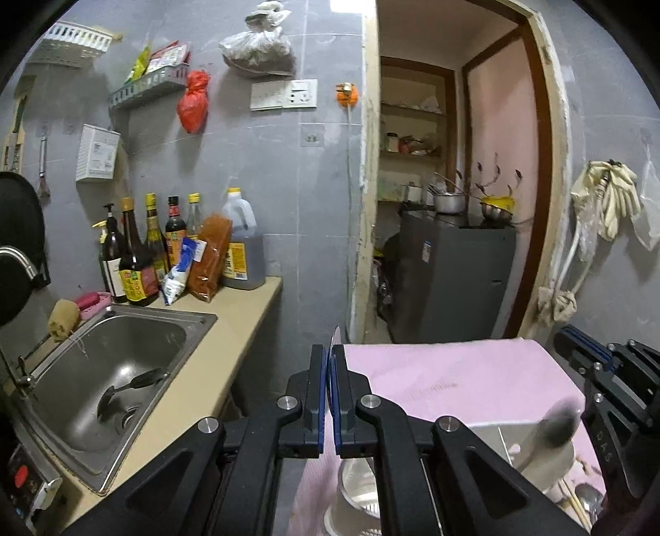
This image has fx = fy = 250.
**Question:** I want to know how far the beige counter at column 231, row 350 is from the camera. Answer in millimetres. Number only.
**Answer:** 399

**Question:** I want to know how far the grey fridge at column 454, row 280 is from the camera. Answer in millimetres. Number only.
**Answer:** 1063

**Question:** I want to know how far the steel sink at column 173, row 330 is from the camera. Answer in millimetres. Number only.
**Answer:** 456

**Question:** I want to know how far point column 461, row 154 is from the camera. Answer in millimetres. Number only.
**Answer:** 1513

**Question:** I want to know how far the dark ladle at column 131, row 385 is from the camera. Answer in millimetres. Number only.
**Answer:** 316

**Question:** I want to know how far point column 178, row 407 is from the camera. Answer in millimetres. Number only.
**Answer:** 270

